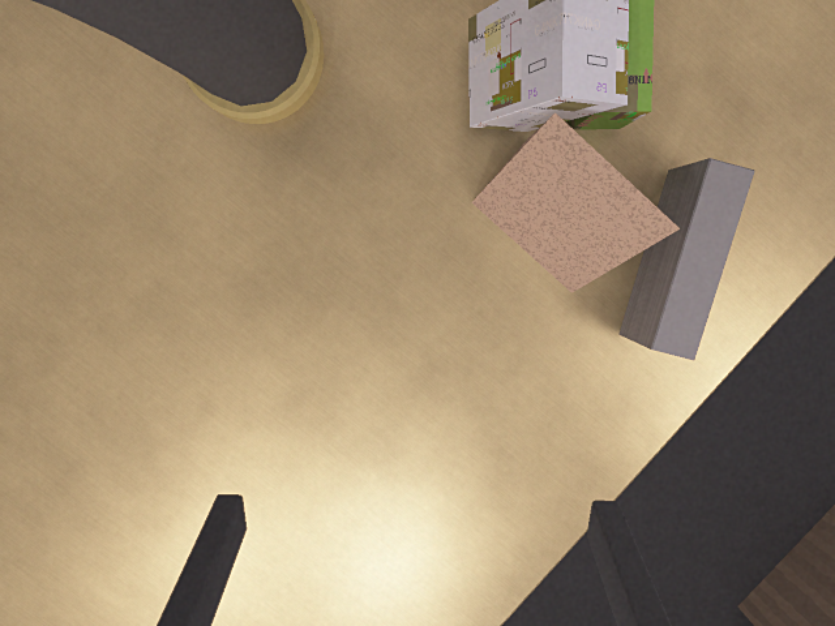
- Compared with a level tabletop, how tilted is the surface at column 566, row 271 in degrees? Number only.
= 56
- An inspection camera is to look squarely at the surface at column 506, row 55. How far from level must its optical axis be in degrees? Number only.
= 29
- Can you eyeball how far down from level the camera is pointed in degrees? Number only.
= 83
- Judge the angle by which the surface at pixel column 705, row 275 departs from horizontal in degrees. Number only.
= 0
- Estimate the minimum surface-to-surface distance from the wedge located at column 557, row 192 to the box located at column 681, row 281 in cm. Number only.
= 1.4
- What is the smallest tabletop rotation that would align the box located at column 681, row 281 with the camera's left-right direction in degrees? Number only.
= 75
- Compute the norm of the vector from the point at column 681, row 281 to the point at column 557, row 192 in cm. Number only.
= 8.8
